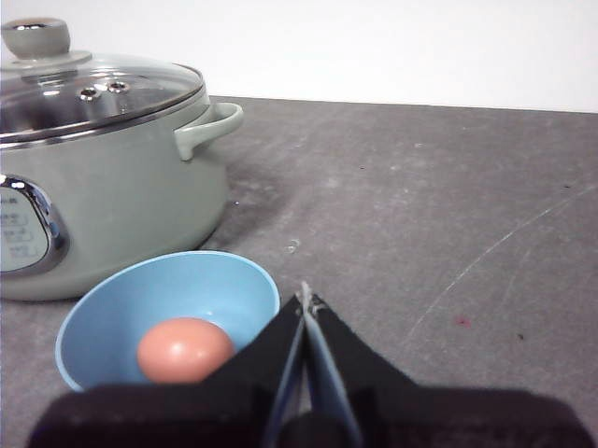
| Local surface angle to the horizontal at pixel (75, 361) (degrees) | 67 |
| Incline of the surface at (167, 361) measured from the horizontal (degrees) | 40 |
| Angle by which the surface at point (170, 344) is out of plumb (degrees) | 71 |
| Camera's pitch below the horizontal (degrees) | 31 |
